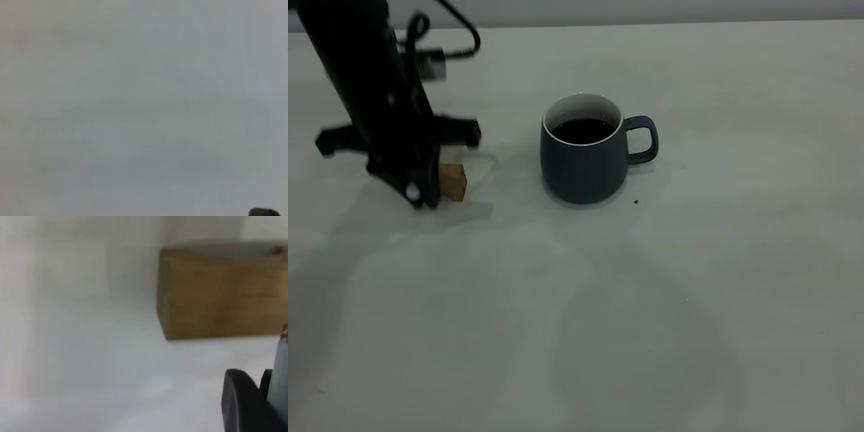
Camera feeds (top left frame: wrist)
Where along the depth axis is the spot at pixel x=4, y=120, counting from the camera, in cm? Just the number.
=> 54
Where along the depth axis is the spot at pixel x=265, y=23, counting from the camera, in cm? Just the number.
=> 67
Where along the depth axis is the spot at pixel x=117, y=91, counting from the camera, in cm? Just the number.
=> 58
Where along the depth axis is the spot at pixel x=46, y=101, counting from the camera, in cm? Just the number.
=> 57
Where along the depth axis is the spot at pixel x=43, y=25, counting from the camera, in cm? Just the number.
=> 64
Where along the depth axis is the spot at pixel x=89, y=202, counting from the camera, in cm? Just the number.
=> 49
